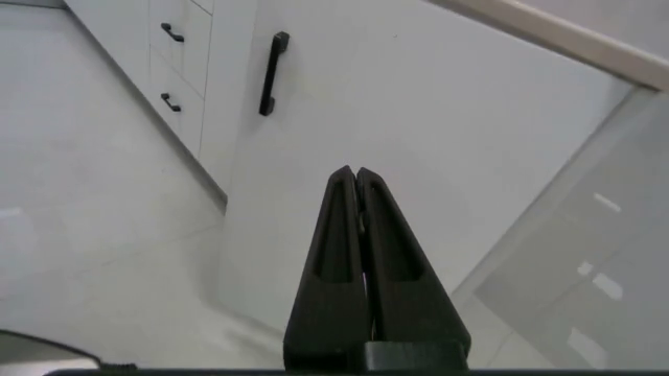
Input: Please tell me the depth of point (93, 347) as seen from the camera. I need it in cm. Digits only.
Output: 69
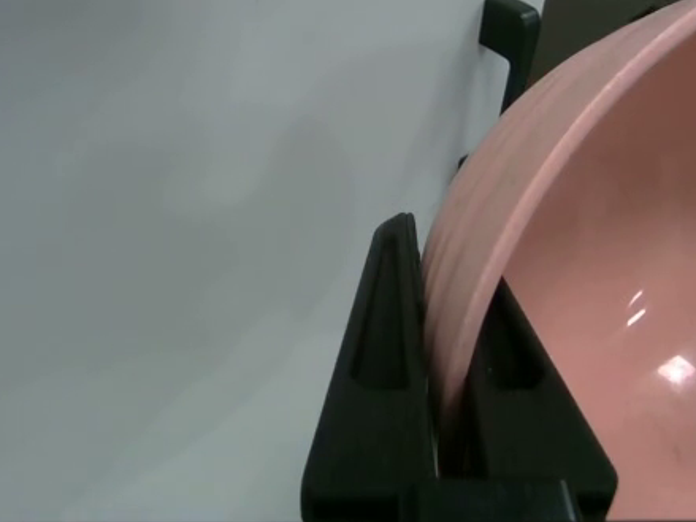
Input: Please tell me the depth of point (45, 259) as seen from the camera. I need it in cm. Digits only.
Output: 16
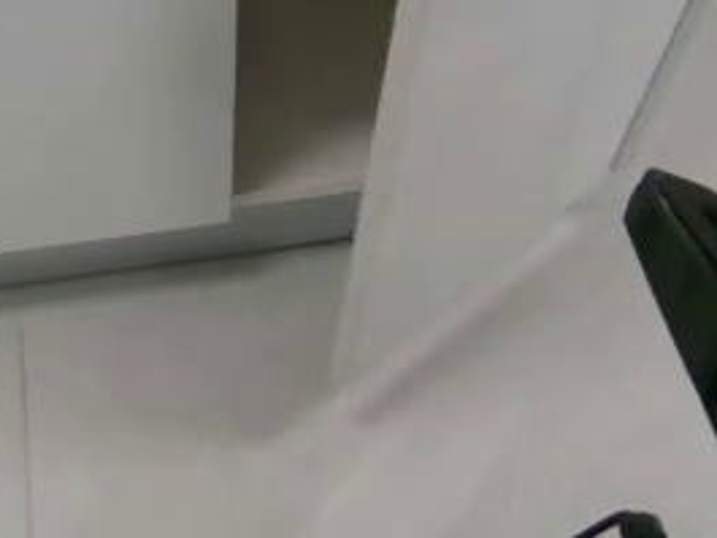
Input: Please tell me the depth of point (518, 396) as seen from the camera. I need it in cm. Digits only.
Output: 88
